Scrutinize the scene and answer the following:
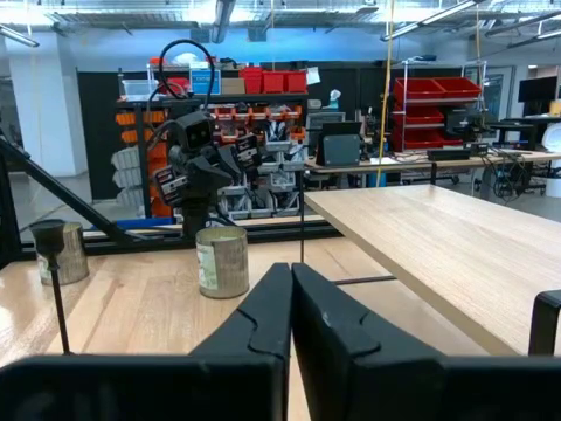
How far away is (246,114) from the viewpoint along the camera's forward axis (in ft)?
8.025

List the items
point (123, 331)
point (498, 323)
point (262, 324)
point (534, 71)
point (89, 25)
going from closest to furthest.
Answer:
point (262, 324)
point (498, 323)
point (123, 331)
point (89, 25)
point (534, 71)

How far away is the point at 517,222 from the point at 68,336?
0.519m

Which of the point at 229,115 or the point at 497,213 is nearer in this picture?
the point at 497,213

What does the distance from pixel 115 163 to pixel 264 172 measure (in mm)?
1282

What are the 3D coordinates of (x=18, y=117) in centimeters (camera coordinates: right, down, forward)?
(-334.8, -118.6, 454.3)

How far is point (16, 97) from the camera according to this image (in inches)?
177.66

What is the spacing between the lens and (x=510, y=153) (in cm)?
298.9

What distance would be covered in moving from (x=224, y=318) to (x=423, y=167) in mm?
2232

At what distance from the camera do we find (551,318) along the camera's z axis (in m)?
0.163

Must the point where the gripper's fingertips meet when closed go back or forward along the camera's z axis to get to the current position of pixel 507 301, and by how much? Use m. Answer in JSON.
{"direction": "forward", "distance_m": 0.117}

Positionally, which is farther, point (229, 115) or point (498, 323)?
point (229, 115)

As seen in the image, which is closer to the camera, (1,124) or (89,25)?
(1,124)

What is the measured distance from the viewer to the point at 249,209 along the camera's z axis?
251.5 centimetres

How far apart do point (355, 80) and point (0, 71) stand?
4520mm

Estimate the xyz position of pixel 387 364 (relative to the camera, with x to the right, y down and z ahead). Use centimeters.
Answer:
(1.3, 1.9, 4.8)

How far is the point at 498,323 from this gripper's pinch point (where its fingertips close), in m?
0.152

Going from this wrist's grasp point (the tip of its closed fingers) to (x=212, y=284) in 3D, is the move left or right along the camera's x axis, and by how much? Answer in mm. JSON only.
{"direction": "left", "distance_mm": 103}

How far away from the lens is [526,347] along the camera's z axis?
0.602ft

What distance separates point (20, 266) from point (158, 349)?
44.5cm

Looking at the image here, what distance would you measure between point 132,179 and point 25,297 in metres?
2.506

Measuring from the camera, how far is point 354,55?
501.4 cm

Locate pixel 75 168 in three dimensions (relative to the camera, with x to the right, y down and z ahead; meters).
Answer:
(-2.682, -0.542, 4.724)

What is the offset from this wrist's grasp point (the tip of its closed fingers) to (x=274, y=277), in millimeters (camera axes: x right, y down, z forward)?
(-4, -3, -17)

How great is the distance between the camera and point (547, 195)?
4.282m

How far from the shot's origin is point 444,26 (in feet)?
17.113

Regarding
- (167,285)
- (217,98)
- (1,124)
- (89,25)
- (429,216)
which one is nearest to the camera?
(429,216)
